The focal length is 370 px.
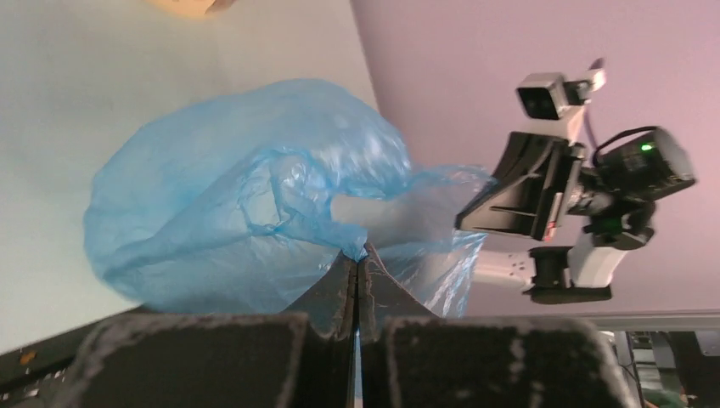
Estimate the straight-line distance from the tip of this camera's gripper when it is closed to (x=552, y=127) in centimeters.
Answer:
29.7

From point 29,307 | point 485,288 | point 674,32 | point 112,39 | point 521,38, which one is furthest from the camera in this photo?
point 485,288

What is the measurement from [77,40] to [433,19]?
753 millimetres

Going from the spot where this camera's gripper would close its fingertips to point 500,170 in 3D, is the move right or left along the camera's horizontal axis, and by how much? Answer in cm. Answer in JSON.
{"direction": "right", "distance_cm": 13.8}

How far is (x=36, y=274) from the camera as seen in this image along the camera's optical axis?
342 mm

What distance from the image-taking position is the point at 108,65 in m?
0.426

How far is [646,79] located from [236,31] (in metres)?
0.755

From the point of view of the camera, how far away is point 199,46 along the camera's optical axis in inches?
20.93

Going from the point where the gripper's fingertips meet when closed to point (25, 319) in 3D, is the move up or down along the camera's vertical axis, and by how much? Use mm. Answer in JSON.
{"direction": "down", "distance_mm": 86}

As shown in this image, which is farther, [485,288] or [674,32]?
[485,288]

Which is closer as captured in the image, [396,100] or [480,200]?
[480,200]

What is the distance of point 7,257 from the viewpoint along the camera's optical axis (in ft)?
1.078

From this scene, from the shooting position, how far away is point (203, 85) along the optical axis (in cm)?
52.6

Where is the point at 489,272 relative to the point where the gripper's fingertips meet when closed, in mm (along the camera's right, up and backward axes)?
(221, -97, -476)

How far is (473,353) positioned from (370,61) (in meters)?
1.072

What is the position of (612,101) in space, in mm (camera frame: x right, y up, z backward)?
(502, 208, -724)

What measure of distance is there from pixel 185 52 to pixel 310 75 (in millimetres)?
264

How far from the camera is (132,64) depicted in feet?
1.474

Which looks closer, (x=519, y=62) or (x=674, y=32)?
(x=674, y=32)

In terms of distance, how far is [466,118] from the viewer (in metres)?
0.895

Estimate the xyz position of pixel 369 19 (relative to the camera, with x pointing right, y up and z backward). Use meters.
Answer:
(0.022, 0.512, -0.999)

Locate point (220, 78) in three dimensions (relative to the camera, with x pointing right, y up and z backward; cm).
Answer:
(-21.5, 19.2, -55.1)

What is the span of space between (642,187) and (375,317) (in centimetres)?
38.6

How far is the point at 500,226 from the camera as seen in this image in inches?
13.86

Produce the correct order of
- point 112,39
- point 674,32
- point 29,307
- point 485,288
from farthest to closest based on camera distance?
point 485,288 > point 674,32 > point 112,39 > point 29,307

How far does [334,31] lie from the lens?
826mm
